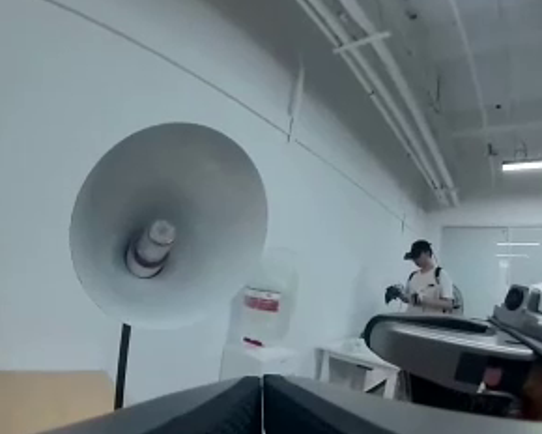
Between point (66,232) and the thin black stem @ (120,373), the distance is 79.9 cm.
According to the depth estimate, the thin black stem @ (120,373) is 30.2 cm from the camera.
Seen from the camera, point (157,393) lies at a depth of 106.4 cm.
